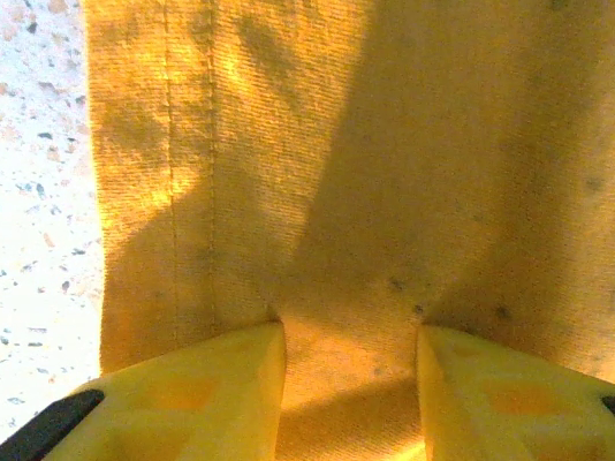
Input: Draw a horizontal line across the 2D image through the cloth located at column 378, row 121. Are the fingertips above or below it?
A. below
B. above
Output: A. below
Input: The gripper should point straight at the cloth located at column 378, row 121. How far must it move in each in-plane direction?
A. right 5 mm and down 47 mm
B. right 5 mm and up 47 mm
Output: B. right 5 mm and up 47 mm
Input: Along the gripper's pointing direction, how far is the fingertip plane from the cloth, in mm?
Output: 8 mm
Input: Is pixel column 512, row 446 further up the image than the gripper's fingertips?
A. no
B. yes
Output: A. no
